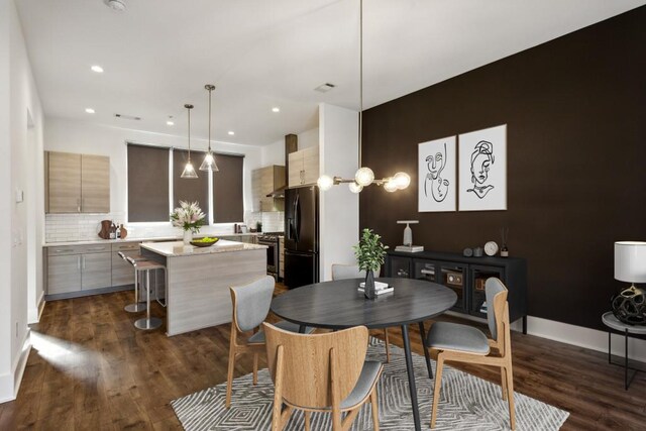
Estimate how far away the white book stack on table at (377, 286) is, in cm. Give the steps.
Opposite edges: (359, 285), (388, 285)
True size ≈ 21.6 cm
Size in pixels = 388 − 359 = 29 px
Focal length ≈ 340 px
Depth = focal length × true size ÷ size in pixels = 340 × 21.6 ÷ 29 = 253.2 cm
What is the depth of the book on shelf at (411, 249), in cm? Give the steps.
Opposite edges: (394, 249), (424, 249)
True size ≈ 37.9 cm
Size in pixels = 424 − 394 = 30 px
Depth = focal length × true size ÷ size in pixels = 340 × 37.9 ÷ 30 = 429.5 cm
